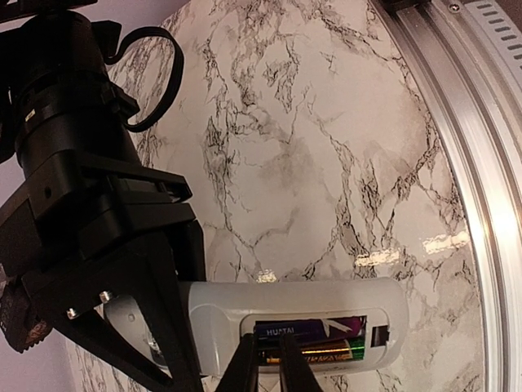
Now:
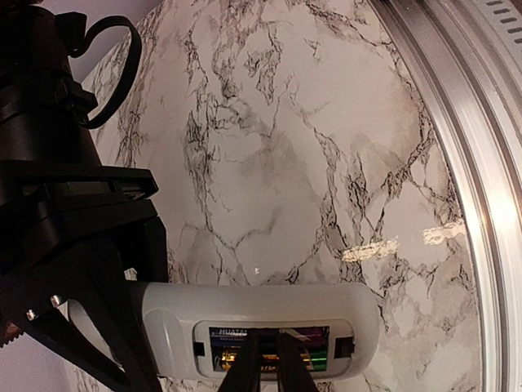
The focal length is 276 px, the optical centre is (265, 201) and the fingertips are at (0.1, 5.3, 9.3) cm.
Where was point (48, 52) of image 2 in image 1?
[87, 56]
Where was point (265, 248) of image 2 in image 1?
[283, 246]
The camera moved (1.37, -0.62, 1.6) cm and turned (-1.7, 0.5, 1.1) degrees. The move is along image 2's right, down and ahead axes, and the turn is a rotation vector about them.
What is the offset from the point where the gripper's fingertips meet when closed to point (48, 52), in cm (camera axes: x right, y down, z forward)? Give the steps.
Same point in image 1: (87, 56)
Lens distortion: too large to triangulate
Estimated depth ≈ 8.7 cm
Right of the camera ≈ -10.0 cm
Down from the camera ≈ -6.9 cm
Offset = (right, down, depth) - fingertips = (-10.0, -6.9, 8.7) - (0.1, 5.3, 9.3) = (-10.1, -12.2, -0.6) cm
Is that point where the fingertips would close? no
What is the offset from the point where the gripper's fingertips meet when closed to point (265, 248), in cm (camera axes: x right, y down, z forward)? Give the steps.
Same point in image 1: (283, 246)
Lens distortion: small
Without the rotation = (283, 246) rotated by (1.7, -0.5, -1.1) degrees = (281, 237)
Shift in x = 281 - 265 = 16 px
Pixels from centre = 281 - 265 = 16 px
Depth = (focal length × move right - pixels from centre × move ahead) / shift = (276 × 1.37 - 16 × 1.6) / 16 = (378.12 - 25.6) / 16 = 352.52 / 16 = 22.0 cm
Right of the camera = (x - centre x) × depth / focal length = (265 - 265) × 22.0 / 276 = 0.0 cm
Down from the camera = (y - centre y) × depth / focal length = (248 - 201) × 22.0 / 276 = 3.7 cm
Offset = (right, down, depth) - fingertips = (0.0, 3.7, 22.0) - (0.1, 5.3, 9.3) = (-0.1, -1.6, 12.7) cm
Is that point where the fingertips would close? no
